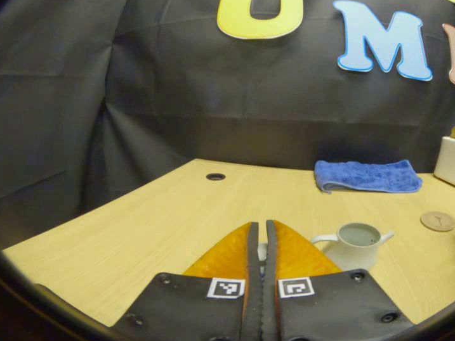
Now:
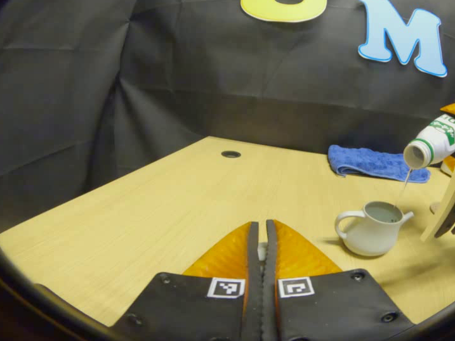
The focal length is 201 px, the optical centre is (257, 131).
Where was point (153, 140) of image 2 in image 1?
[142, 164]
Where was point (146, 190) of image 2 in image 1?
[132, 217]
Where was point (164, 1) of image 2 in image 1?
[143, 24]
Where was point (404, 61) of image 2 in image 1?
[386, 68]
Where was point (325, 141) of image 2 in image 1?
[311, 157]
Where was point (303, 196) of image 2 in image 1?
[285, 218]
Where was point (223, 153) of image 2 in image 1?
[208, 176]
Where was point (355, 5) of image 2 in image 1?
[332, 14]
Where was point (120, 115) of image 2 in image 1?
[109, 139]
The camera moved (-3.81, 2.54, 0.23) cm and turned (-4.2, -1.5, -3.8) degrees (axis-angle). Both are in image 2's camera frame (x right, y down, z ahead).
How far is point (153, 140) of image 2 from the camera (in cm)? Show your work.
Match in image 1: (142, 164)
Lens distortion: too large to triangulate
Estimated depth ≈ 74.5 cm
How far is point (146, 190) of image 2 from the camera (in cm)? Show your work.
Match in image 1: (132, 217)
Lens distortion: too large to triangulate
Estimated depth ≈ 31.6 cm
